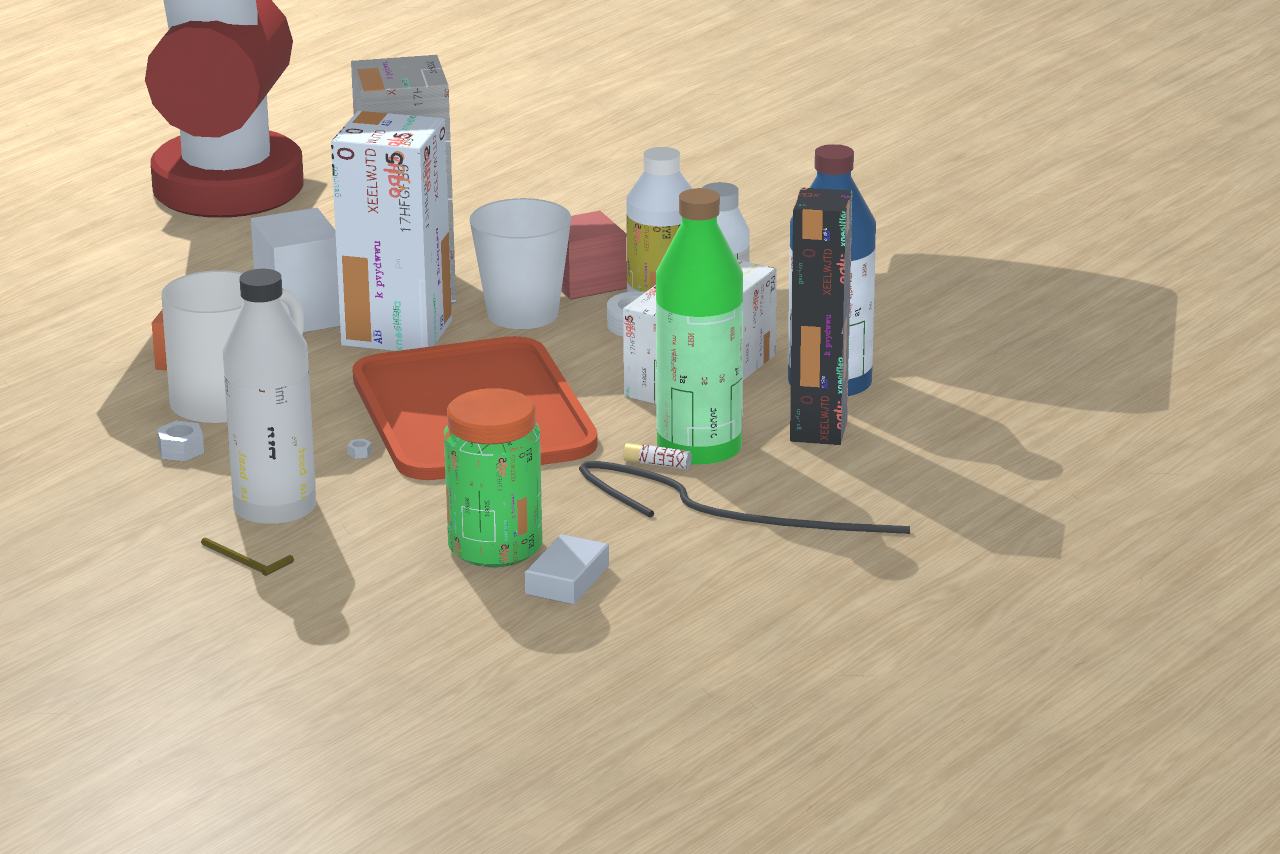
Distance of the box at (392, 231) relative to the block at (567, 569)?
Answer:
1.4 ft
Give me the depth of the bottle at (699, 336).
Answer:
8.3 ft
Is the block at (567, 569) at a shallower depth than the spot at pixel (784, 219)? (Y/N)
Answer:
Y
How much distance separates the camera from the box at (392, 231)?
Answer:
8.9 ft
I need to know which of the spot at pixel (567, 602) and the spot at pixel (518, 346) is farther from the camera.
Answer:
The spot at pixel (518, 346)
